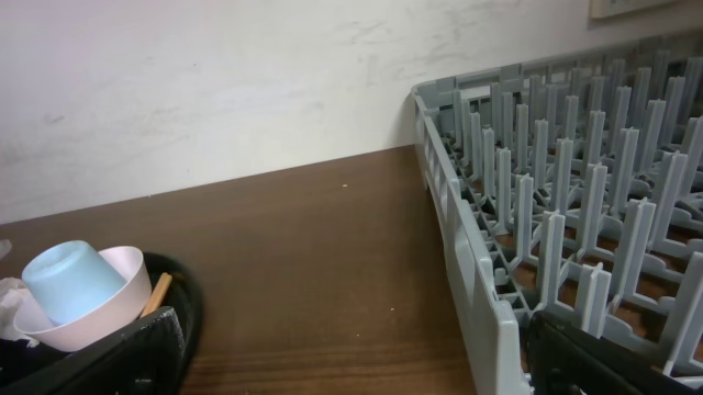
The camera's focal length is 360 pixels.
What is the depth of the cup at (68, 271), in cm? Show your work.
True span ≈ 7.1 cm
Edges: (52, 247), (93, 308)
Apparent span = sqrt((93 - 52)^2 + (308 - 247)^2) = 73 px
Distance from the camera = focal length * true span / apparent span = 360 * 7.1 / 73 = 35.0 cm
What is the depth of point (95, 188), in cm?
67.1
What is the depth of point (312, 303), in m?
0.34
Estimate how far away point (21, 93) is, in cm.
58.9
